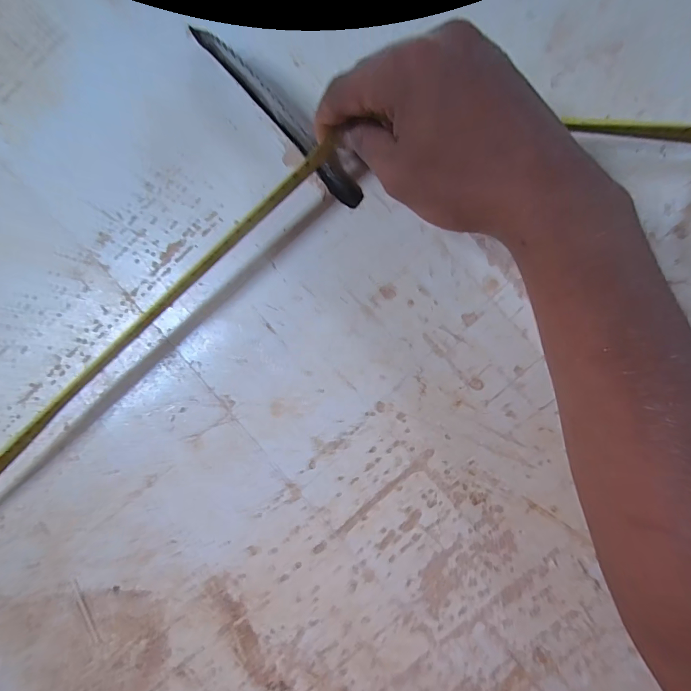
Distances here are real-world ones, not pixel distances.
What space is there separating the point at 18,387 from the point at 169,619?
0.656 feet

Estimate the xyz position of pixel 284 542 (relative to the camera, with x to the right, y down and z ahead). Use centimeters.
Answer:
(-4.1, 13.3, 27.0)

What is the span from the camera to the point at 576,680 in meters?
0.25

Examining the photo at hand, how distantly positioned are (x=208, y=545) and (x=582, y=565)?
0.24m

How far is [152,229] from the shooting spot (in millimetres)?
283

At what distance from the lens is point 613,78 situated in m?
0.25

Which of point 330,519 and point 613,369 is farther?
point 330,519

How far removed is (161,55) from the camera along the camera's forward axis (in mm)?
279

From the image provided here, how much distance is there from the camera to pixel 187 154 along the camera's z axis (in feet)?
0.91

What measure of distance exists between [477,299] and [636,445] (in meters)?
0.12

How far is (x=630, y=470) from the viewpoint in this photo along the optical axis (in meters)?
0.18

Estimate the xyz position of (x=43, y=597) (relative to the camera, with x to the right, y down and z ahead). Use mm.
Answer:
(-219, 183, 289)

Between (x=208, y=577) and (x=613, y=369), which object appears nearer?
(x=613, y=369)

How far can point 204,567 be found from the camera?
0.28 m

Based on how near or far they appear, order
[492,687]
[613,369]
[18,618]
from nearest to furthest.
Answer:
[613,369]
[492,687]
[18,618]

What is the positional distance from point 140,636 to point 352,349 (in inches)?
9.93

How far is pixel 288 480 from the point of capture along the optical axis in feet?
0.89

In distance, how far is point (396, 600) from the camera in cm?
26.1

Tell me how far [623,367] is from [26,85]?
425 millimetres

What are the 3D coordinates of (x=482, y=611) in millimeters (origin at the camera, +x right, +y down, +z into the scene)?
(87, 170, 255)

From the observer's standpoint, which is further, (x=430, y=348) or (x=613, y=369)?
(x=430, y=348)

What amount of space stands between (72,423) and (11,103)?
24.2 cm

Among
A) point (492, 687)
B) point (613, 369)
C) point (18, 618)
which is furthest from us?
point (18, 618)
